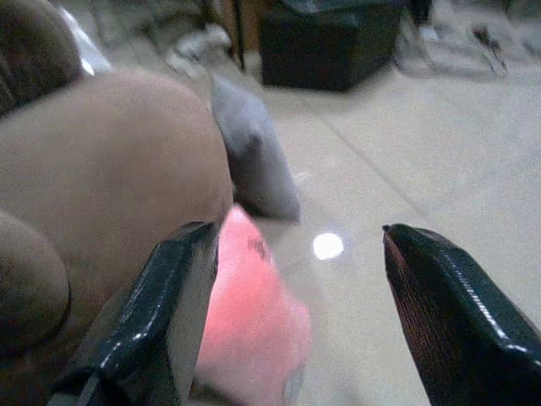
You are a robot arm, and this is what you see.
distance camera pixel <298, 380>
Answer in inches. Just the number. 27.7
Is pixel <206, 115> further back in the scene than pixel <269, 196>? no
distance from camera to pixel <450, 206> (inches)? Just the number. 40.7
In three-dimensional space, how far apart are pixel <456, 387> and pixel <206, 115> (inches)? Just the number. 29.8
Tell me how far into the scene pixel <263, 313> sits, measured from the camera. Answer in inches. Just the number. 22.3
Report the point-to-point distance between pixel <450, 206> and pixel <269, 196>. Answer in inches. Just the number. 21.9
